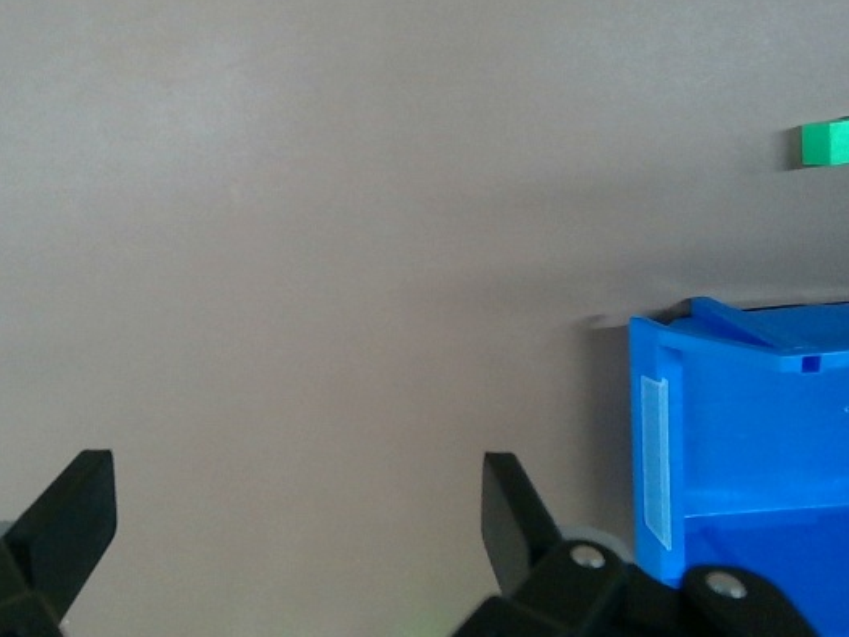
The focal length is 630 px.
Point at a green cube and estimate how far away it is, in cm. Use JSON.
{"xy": [827, 145], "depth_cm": 51.8}
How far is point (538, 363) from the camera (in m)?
0.589
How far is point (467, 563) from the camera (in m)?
0.630
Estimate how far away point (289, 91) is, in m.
0.560
